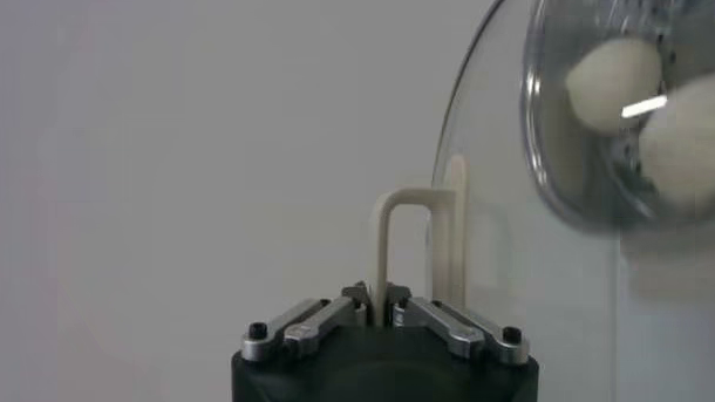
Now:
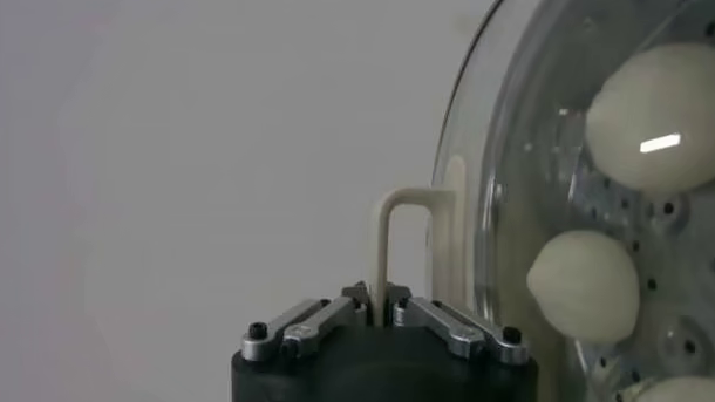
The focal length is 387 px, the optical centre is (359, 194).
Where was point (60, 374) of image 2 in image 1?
[151, 217]
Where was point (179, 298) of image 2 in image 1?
[251, 160]
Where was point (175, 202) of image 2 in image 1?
[249, 82]
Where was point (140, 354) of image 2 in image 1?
[217, 203]
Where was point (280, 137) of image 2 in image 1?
[341, 31]
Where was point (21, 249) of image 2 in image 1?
[120, 116]
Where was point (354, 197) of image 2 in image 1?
[405, 82]
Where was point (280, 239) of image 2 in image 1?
[339, 115]
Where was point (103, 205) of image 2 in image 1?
[188, 83]
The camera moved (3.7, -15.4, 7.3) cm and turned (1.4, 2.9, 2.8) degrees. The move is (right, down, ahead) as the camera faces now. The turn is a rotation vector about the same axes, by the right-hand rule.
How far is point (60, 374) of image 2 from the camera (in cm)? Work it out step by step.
In image 1: (151, 217)
Lens distortion: small
With the camera's turn undone = (151, 217) rotated by (-1.4, -2.9, -2.8) degrees = (126, 238)
Parallax in y = 238 - 374 = -136 px
Pixels from centre = 238 - 194 = 44 px
Depth = (focal length × move down - pixels from centre × move ahead) / parallax = (387 × (-15.4) - 44 × 7.3) / (-136) = (-5959.8 - 321.2) / (-136) = -6281 / (-136) = 46.2 cm
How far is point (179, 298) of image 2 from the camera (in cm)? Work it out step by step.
In image 1: (251, 160)
Lens distortion: small
With the camera's turn undone = (251, 160) rotated by (-1.4, -2.9, -2.8) degrees = (228, 175)
Parallax in y = 175 - 298 = -123 px
Pixels from centre = 175 - 194 = -19 px
Depth = (focal length × move down - pixels from centre × move ahead) / parallax = (387 × (-15.4) - (-19) × 7.3) / (-123) = (-5959.8 - (-138.7)) / (-123) = -5821.1 / (-123) = 47.3 cm
